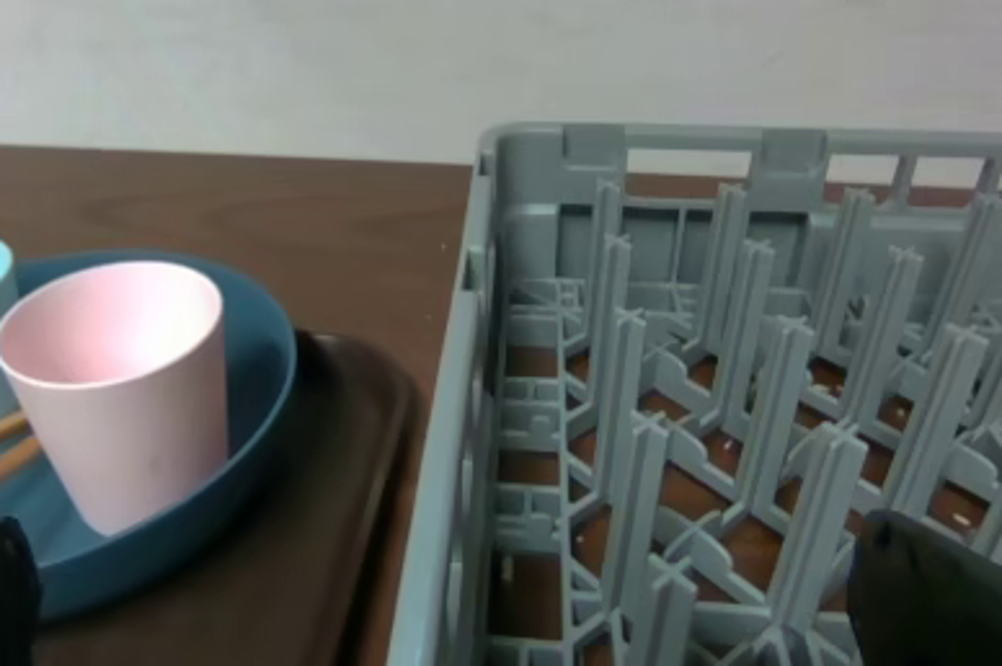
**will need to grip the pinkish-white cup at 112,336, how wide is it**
About 65 mm.

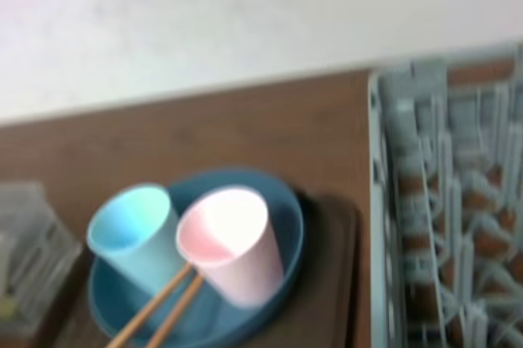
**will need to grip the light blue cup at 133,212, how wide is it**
About 91 mm.

